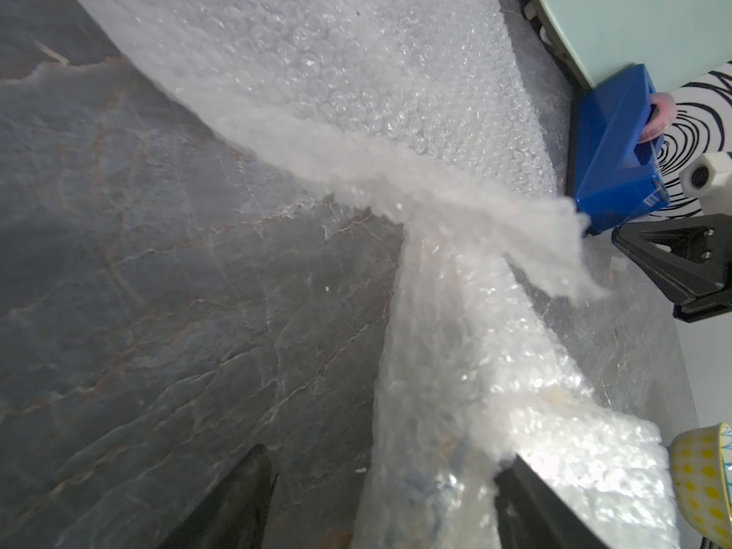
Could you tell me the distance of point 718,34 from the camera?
262 millimetres

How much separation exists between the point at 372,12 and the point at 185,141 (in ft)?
0.395

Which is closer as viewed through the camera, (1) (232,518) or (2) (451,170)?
(1) (232,518)

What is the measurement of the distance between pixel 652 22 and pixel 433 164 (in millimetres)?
281

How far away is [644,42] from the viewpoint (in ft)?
0.915

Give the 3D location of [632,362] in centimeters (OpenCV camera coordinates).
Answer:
(29.0, 8.9, 32.4)

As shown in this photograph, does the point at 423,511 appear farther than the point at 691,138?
No

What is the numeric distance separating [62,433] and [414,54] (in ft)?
0.689

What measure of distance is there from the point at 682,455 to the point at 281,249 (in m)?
0.437

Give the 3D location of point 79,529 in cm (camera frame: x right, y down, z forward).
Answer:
(-7.2, 6.0, 8.1)

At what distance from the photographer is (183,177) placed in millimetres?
105

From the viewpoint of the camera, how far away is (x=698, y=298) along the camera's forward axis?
0.838ft

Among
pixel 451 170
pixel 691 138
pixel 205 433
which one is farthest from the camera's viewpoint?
pixel 691 138

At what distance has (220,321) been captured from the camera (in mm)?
105

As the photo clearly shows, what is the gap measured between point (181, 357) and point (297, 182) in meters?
0.071

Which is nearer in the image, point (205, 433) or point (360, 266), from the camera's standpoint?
point (205, 433)

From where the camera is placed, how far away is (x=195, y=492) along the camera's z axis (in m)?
0.095

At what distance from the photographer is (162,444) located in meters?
0.092

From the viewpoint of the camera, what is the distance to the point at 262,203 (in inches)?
4.66

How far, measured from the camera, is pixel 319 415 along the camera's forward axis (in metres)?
0.120

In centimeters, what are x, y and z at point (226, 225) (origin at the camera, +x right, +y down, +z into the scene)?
(-4.8, -1.6, 11.0)

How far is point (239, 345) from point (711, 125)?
729 mm

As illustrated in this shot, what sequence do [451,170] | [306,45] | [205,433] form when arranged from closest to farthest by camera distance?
[205,433]
[306,45]
[451,170]
